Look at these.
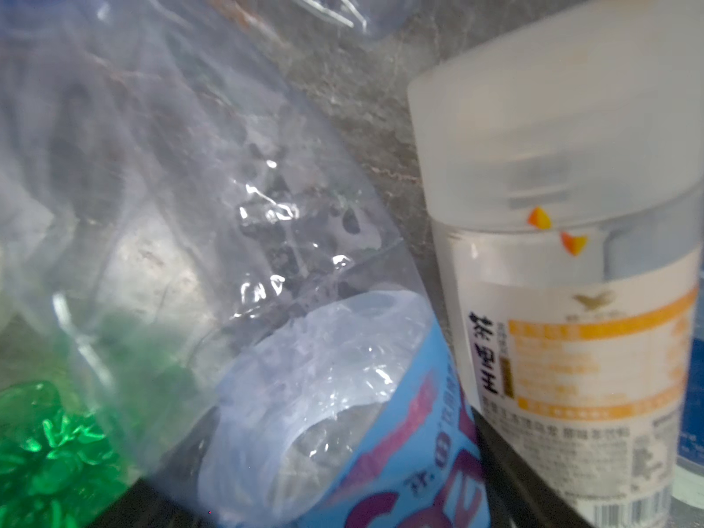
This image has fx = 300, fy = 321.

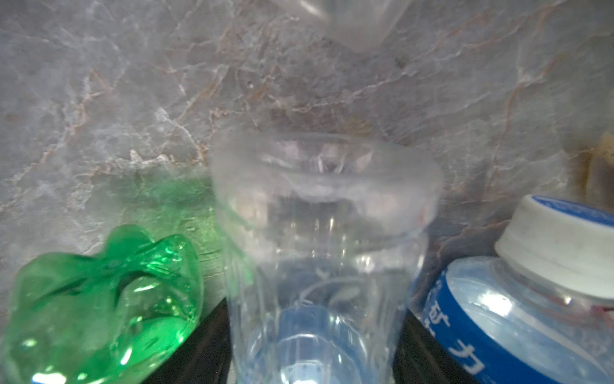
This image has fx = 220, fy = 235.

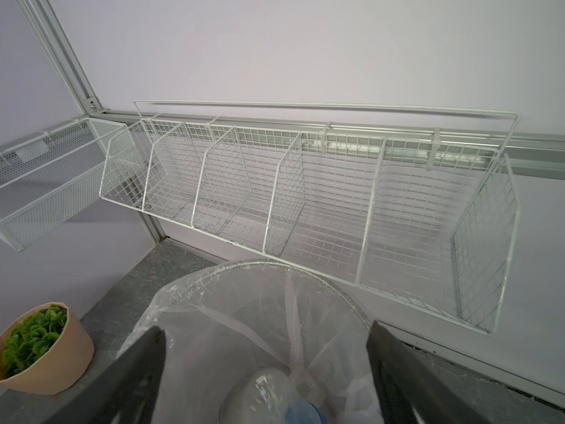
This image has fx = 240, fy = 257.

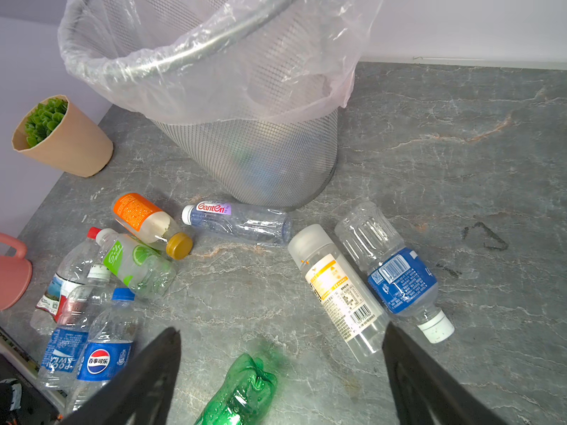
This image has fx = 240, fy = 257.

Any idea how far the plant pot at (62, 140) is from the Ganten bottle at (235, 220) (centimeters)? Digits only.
40.7
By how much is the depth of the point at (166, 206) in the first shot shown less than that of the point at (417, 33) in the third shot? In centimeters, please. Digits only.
14.8
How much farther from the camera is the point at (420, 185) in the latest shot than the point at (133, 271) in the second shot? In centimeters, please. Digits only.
27.7
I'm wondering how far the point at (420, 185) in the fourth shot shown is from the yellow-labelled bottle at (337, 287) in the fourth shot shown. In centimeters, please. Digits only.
20.3
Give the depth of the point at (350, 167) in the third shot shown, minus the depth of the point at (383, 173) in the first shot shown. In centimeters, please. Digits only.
25.8
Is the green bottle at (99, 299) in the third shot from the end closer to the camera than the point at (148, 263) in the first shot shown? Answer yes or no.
yes
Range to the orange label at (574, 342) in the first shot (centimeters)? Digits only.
6.7
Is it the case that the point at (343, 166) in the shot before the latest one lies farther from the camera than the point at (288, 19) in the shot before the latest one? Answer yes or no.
yes
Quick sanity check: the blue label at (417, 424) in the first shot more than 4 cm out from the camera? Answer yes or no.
yes
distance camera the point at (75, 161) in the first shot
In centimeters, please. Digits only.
8.3
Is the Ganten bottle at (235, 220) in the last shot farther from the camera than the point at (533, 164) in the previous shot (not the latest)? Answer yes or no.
yes
